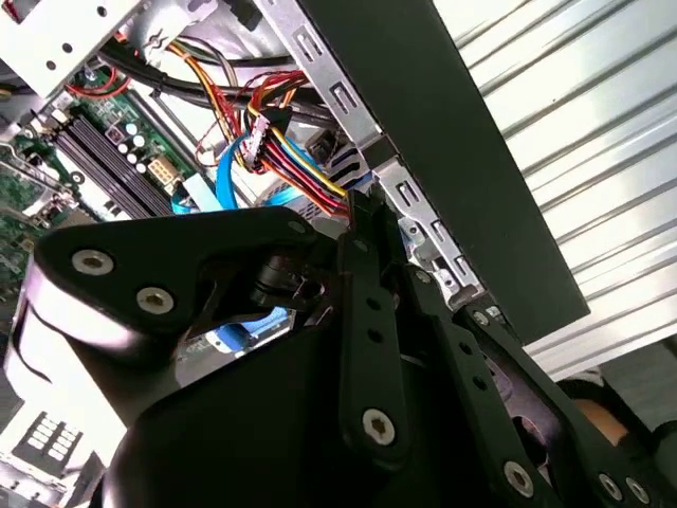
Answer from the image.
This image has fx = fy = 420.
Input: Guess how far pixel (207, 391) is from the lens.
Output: 67 millimeters
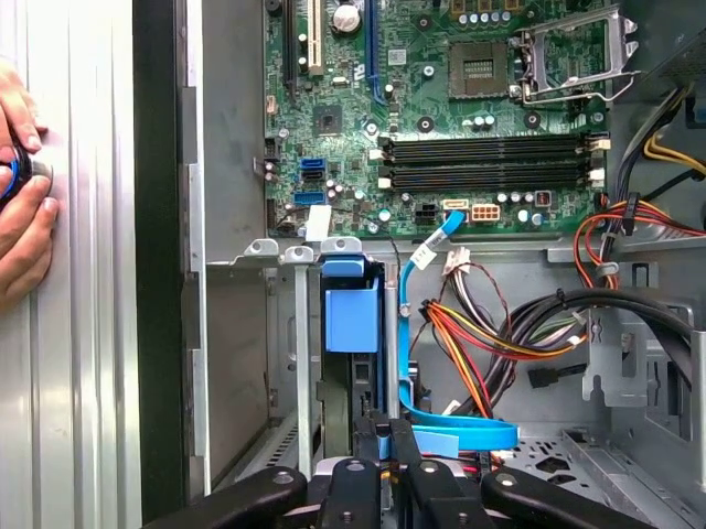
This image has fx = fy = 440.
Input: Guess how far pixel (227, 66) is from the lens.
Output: 269 millimeters
